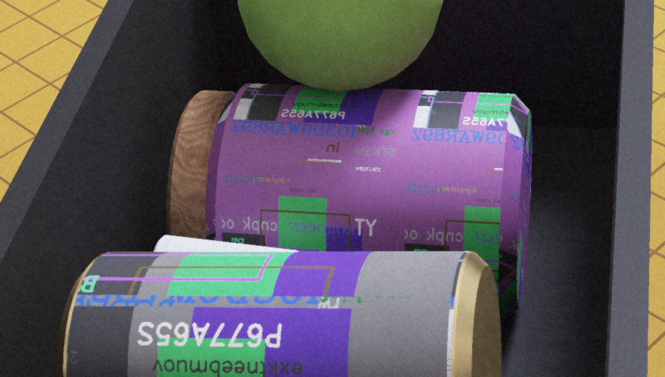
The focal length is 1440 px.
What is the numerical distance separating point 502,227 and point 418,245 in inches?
1.19

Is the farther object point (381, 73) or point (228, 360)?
point (381, 73)

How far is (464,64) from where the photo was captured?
0.635 metres

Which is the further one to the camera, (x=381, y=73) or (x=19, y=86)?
(x=19, y=86)

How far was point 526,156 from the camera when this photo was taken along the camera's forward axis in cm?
53.5

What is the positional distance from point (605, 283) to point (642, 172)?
138 millimetres

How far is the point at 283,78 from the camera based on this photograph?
65.7 centimetres

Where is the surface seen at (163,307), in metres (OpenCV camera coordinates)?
(-0.048, 0.034, 0.413)

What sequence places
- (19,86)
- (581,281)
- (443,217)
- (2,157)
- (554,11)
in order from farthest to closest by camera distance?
(19,86) > (2,157) > (554,11) > (581,281) > (443,217)

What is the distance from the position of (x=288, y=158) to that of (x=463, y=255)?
12.2cm

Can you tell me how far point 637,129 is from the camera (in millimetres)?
455

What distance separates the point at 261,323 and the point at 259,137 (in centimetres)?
13.2

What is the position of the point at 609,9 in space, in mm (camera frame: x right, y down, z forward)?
(116, -75, 603)

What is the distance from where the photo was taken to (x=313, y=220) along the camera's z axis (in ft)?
1.686

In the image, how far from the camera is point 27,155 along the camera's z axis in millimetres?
471

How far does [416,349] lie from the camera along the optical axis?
390 millimetres

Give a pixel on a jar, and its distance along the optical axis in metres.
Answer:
[357, 173], 0.512 metres

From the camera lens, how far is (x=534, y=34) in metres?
0.618
